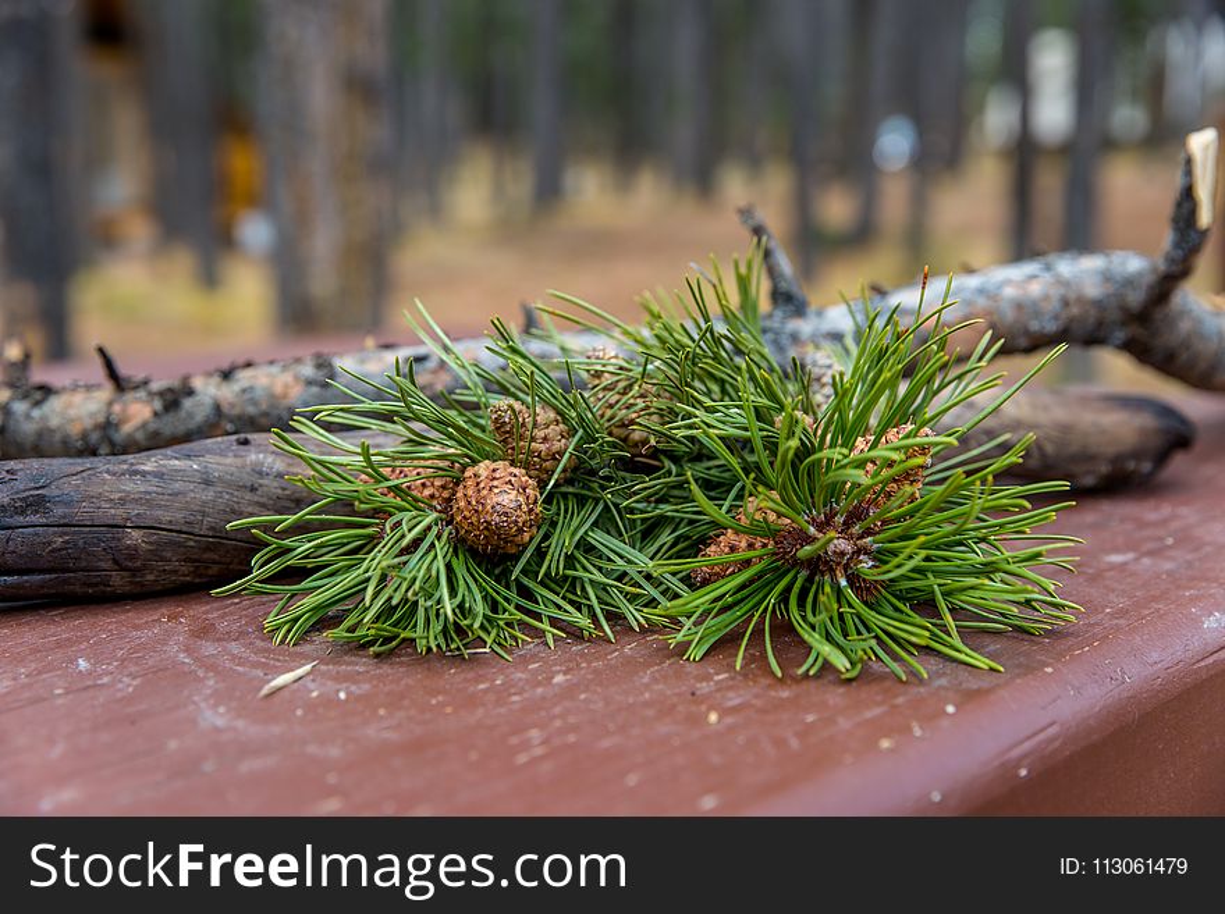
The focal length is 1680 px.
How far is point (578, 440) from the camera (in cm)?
63.7
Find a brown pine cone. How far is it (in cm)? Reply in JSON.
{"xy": [421, 483], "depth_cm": 63.0}
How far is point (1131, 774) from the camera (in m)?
0.551
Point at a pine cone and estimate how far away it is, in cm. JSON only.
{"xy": [622, 402], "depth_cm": 64.8}
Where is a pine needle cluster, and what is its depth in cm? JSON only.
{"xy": [668, 494], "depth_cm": 65.3}
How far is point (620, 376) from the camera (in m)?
0.661
